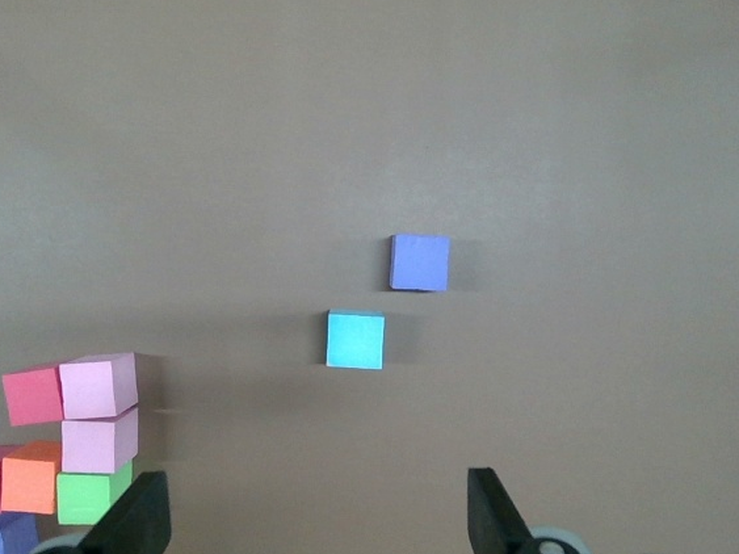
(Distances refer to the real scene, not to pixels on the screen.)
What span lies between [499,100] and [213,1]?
0.355 metres

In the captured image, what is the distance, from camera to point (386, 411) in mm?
618

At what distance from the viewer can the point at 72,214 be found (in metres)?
0.600

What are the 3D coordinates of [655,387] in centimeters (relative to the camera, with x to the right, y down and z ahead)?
(35.0, 13.6, 62.5)

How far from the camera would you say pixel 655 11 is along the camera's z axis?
60.9 cm

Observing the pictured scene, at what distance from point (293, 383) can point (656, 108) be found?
0.544m

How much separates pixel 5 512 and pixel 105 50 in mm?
576

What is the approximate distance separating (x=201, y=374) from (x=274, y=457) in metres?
0.137

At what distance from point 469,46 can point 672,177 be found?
0.288 meters

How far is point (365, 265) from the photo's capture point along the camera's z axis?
2.005 ft

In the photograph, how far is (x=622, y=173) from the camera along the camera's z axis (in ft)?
2.017

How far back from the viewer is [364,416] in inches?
24.33

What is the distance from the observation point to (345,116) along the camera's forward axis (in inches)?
23.80

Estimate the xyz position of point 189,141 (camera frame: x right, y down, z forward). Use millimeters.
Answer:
(-214, -161, 600)

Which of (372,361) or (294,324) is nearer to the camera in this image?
(372,361)

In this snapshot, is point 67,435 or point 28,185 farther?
point 28,185

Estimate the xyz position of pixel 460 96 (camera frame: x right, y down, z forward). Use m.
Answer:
(0.106, -0.212, 0.607)

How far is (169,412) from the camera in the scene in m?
0.612

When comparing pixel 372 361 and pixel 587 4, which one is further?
pixel 587 4

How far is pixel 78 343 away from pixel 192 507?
248 millimetres

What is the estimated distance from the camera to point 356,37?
601mm
